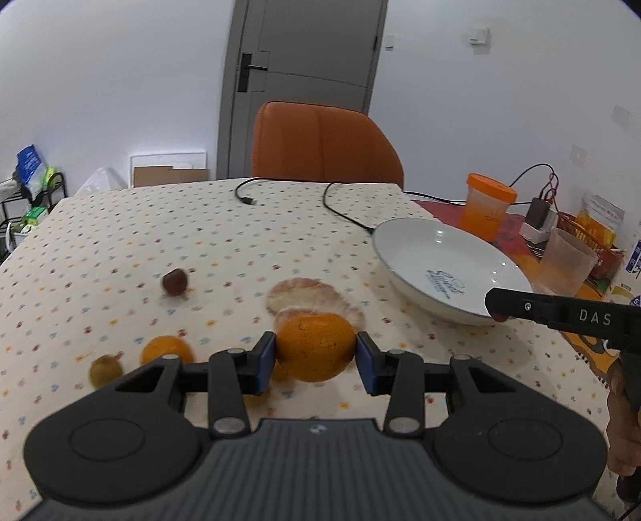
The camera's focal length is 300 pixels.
**Question:** Please estimate how far the kiwi located at 105,371 lies from the orange located at 315,347. Answer in a sentence.
**Answer:** It's about 13.7 centimetres.

**Question:** is point 482,200 nearer to camera compared to the orange located at 315,347
Yes or no?
**Answer:** No.

**Question:** what depth is the kiwi located at 105,371 at
Answer in a sentence.
**Answer:** It's 14.5 centimetres away.

**Question:** Quick one: depth of point 533,80? Answer in a sentence.
**Answer:** It's about 62.2 centimetres away.

**Question:** How far away from the viewer does point 466,158 sit? Answer in a sentence.
**Answer:** Its depth is about 99.8 centimetres.

